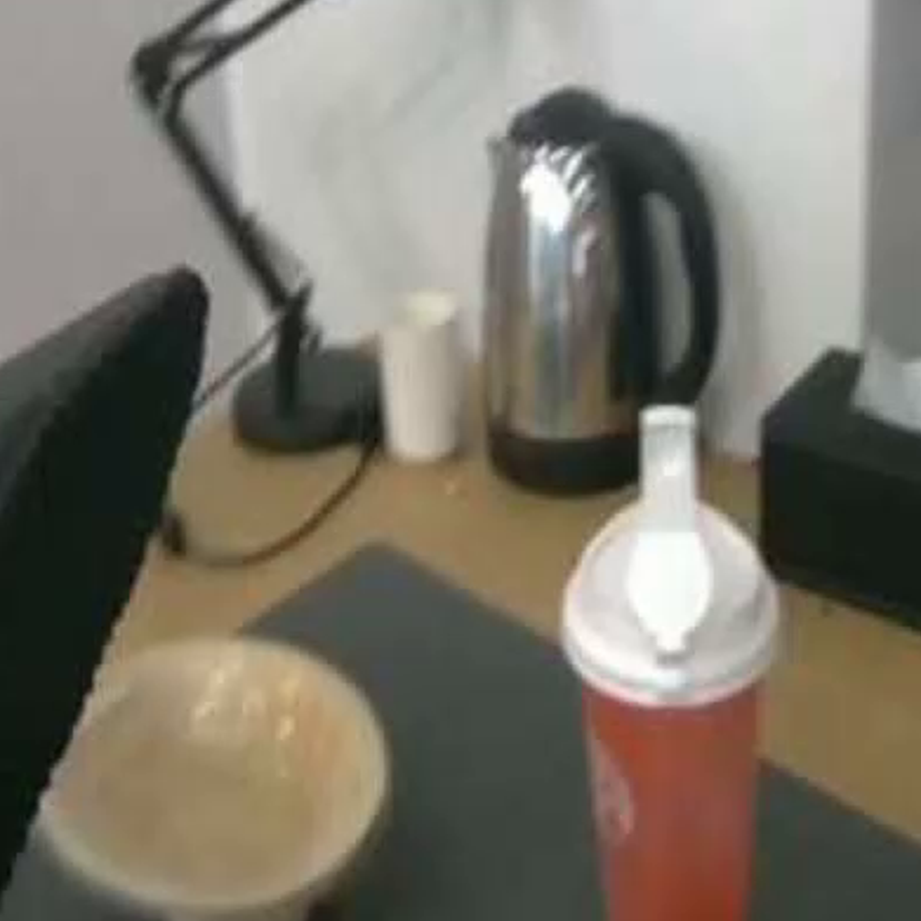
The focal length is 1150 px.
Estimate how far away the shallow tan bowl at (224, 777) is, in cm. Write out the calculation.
Physical size ≈ 15.1 cm
Edges: (148, 913), (296, 650)
Size in the image = √((296 - 148)² + (913 - 650)²) = 302 px
Distance = focal length · physical size / size in the image = 1150 · 15.1 / 302 = 57.5 cm
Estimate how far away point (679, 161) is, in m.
0.883
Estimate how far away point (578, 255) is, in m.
0.895
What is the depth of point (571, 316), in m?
0.903
